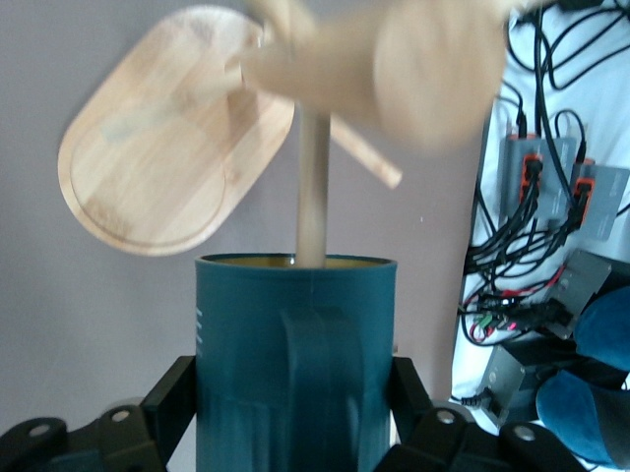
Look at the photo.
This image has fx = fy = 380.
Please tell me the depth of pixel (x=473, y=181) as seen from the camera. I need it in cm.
Its depth is about 42.9 centimeters.
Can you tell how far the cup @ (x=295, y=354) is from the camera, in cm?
Roughly 9.9 centimeters.
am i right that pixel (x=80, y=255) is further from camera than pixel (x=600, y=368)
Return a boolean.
false
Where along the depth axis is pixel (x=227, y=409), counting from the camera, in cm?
11.2 centimeters, roughly.
